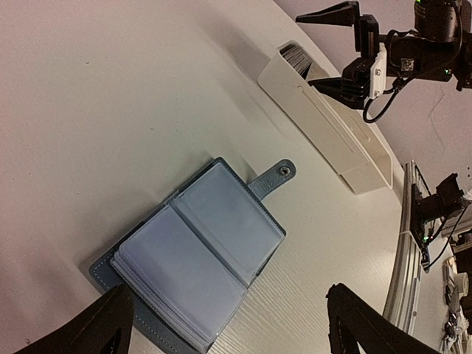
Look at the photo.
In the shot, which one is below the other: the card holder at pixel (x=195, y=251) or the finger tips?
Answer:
The finger tips.
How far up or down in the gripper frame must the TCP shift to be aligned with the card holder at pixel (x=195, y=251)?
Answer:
45 millimeters down.
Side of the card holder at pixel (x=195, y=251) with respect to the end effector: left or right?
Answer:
Left.
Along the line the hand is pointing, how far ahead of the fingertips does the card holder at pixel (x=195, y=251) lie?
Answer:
Around 80 millimeters.
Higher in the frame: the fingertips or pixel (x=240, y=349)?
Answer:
The fingertips.
